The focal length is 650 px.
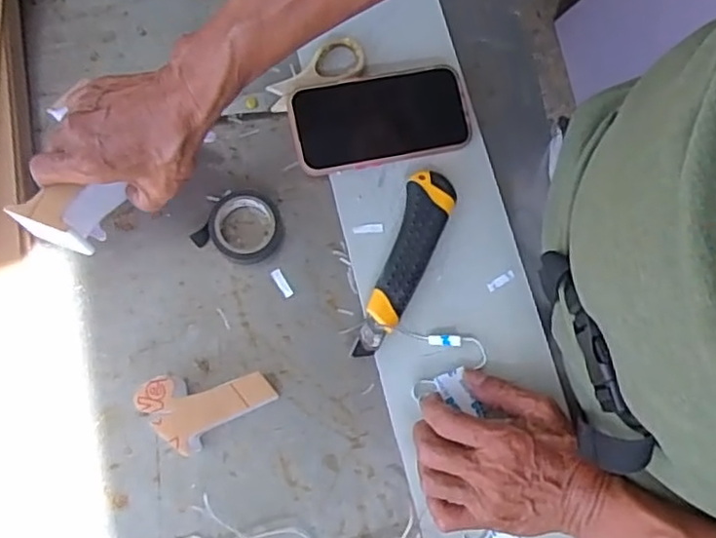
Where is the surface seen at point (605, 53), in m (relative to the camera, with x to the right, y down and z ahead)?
(0.531, -0.463, 1.386)

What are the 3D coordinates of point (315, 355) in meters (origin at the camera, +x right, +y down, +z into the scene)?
(-0.035, 0.069, 0.524)

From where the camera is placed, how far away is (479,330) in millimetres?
531

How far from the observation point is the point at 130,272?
52.7cm

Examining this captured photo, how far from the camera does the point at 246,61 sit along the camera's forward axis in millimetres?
406

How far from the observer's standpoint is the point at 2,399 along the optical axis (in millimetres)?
533

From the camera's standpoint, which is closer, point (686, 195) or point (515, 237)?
point (686, 195)

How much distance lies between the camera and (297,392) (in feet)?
1.700

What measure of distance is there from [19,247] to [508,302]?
1.291 feet

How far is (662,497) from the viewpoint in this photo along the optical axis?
1.432ft

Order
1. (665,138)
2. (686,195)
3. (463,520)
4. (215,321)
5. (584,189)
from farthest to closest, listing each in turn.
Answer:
1. (215,321)
2. (463,520)
3. (584,189)
4. (665,138)
5. (686,195)

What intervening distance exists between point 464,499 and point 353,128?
0.303 meters

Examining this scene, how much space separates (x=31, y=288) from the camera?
535 millimetres

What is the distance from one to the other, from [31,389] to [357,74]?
379mm

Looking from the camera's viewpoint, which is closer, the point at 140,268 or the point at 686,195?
the point at 686,195

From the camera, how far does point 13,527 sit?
0.499m

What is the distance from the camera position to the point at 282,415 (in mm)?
513

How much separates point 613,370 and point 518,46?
0.350 meters

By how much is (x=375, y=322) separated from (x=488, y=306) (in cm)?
9.7

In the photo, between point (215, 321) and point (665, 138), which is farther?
point (215, 321)

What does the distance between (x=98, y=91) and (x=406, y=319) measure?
28.6 centimetres

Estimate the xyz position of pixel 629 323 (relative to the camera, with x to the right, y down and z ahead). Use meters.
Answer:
(0.140, 0.028, 0.337)

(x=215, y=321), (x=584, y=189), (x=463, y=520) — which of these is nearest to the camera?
(x=584, y=189)
